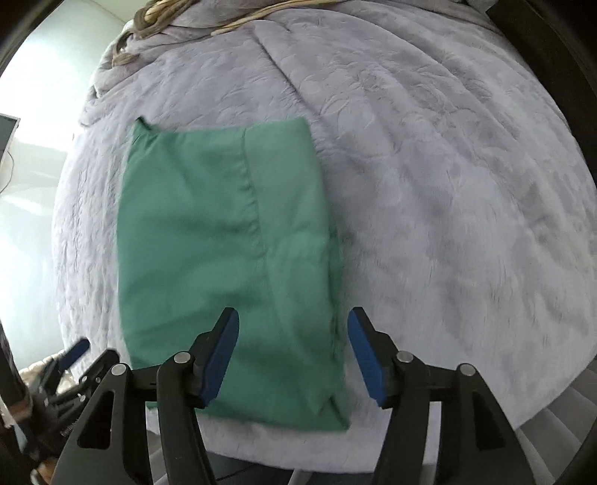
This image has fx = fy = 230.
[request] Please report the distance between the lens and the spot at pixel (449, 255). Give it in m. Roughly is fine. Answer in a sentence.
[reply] It's roughly 0.16 metres from the lens.
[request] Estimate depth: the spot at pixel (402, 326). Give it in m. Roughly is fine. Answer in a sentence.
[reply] Its depth is about 0.16 metres.
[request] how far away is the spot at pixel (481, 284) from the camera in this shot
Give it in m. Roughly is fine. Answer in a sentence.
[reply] Its depth is about 0.14 metres.
